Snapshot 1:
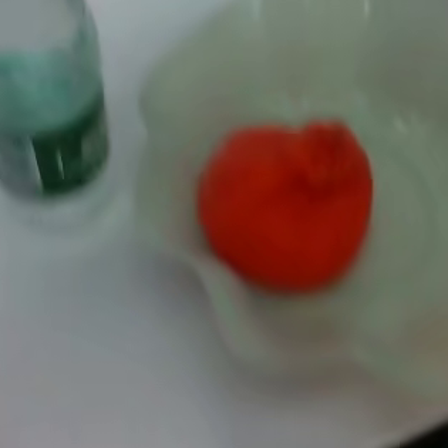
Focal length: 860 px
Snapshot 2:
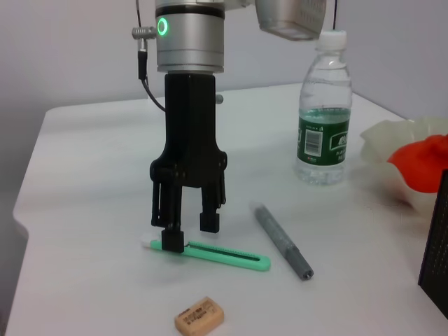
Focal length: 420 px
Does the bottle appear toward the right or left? right
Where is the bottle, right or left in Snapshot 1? left
